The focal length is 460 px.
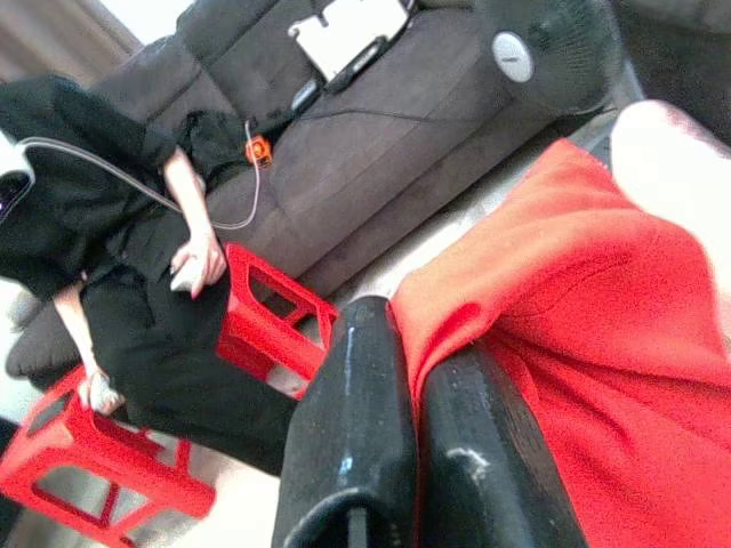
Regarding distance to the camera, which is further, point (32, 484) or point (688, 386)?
point (32, 484)

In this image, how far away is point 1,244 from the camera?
0.867 metres

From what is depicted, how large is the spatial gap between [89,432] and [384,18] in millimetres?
1275

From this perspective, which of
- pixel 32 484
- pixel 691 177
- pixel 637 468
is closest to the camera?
pixel 637 468

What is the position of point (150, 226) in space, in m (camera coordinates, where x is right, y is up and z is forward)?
(-0.451, 0.089, 0.966)

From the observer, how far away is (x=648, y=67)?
678mm

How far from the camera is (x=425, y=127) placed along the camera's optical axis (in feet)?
3.560

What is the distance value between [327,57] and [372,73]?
0.670 ft

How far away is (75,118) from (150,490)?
33.92 inches

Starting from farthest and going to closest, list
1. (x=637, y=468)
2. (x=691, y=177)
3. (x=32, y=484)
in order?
(x=32, y=484)
(x=691, y=177)
(x=637, y=468)

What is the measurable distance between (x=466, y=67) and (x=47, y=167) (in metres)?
0.876

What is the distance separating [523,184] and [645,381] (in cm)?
5.4

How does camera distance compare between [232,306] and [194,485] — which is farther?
[194,485]

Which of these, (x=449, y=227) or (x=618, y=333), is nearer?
(x=618, y=333)

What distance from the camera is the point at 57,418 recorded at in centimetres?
105.8

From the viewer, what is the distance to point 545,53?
836 mm

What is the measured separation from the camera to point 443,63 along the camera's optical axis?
104.8 cm

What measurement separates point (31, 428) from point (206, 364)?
24.88 inches

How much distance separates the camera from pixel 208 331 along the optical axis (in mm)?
881

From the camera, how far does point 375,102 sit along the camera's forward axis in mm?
1100

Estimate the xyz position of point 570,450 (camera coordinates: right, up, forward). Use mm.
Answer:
(42, -37, 93)

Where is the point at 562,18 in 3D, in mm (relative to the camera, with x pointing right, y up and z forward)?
(350, 443, 812)

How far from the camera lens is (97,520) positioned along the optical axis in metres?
1.150
